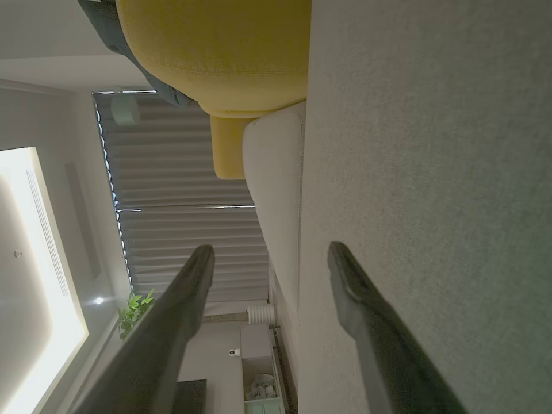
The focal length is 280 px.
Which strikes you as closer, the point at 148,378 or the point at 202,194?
the point at 148,378

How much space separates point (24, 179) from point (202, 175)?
6.181 ft

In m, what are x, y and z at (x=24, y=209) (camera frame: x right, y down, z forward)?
(-2.538, 0.020, 2.728)

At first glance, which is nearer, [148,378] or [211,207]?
[148,378]

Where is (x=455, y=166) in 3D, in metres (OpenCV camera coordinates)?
(0.083, -0.019, 0.133)

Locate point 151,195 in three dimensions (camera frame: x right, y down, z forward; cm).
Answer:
(-167.3, -15.6, 377.6)

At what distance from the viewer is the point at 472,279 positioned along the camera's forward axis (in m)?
0.12

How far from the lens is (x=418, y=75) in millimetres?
155

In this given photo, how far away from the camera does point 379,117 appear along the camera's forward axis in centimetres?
19.1

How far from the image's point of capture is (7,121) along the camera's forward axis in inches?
92.56

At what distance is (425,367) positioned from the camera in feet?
0.19

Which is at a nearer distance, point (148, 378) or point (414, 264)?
point (148, 378)

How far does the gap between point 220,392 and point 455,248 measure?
10.860 ft

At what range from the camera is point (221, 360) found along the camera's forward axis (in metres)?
3.17

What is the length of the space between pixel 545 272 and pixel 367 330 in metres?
0.08

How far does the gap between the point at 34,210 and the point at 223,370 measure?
8.621ft

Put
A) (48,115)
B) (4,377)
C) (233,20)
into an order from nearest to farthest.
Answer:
(233,20), (4,377), (48,115)

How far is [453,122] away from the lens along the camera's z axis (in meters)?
0.13

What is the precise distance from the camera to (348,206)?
0.785ft

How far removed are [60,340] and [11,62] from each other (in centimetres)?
291.2

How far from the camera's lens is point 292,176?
0.66 meters

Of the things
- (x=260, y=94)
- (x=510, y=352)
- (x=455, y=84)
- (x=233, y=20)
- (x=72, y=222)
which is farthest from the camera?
(x=72, y=222)
